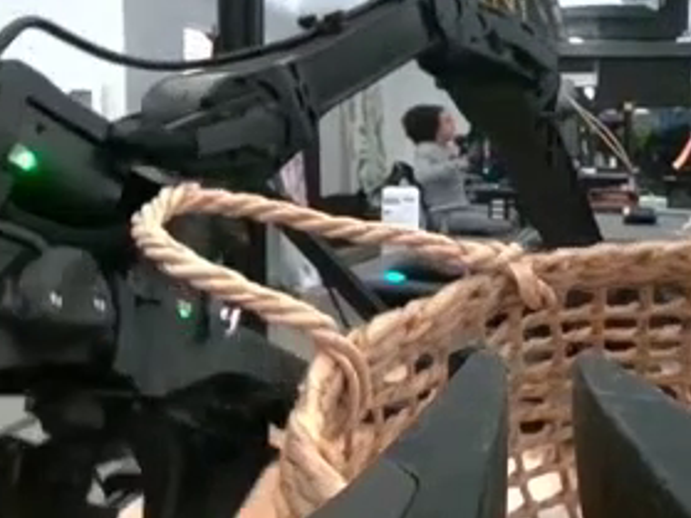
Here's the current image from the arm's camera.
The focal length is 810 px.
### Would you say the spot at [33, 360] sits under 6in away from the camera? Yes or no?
no

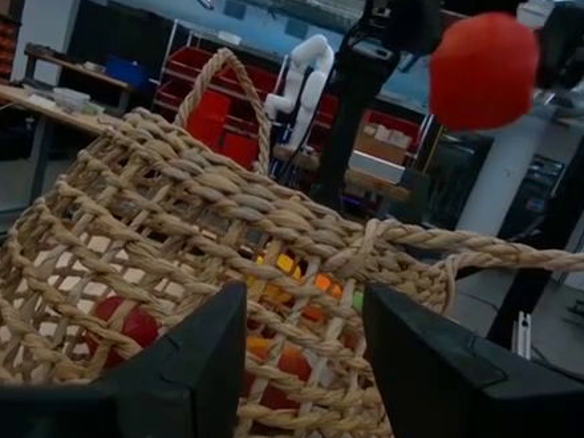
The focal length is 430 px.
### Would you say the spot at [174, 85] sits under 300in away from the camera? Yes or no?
yes

